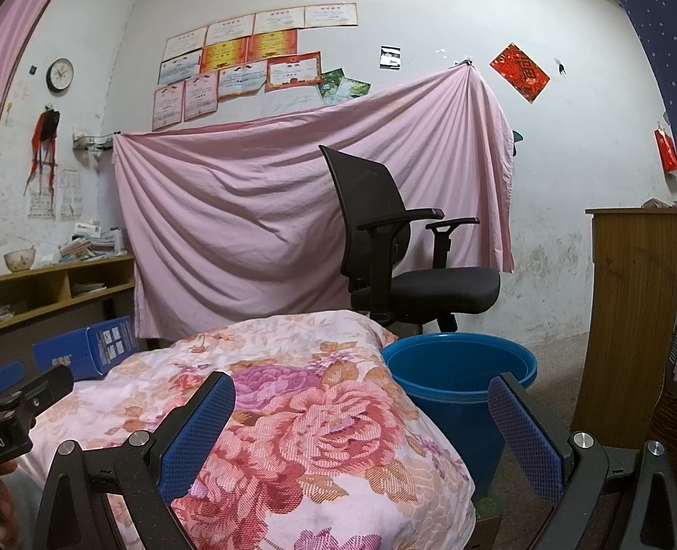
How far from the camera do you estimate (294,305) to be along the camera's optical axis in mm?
1294

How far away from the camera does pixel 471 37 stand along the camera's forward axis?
1.20 metres

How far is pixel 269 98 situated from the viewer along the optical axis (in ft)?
4.13

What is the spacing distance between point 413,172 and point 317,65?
730 millimetres

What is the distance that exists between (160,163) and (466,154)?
4.786 feet

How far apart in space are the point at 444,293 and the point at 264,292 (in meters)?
0.81

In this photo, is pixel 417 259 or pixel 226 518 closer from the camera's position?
pixel 226 518

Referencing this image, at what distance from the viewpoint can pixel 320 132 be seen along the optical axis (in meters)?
1.23

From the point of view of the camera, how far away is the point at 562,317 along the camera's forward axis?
137.7cm

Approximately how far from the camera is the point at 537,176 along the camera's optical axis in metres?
1.29

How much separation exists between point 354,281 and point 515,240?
88.6cm

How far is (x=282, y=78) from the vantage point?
1.25 m

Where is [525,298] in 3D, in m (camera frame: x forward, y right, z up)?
(1.365, 0.974, -0.119)

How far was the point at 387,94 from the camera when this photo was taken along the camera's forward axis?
3.952 ft

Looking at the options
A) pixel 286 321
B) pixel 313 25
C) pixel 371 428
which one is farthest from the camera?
pixel 313 25

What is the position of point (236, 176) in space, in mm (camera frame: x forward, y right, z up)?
(1235, -453, 433)

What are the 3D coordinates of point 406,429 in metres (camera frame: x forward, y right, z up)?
(0.241, 0.059, -0.138)

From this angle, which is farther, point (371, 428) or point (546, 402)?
point (546, 402)

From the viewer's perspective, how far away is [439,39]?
121.2cm

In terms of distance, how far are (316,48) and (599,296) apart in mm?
1598

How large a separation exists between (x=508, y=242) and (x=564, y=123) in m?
0.94

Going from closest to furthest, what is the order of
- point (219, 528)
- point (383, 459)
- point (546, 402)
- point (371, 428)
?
point (219, 528)
point (383, 459)
point (371, 428)
point (546, 402)
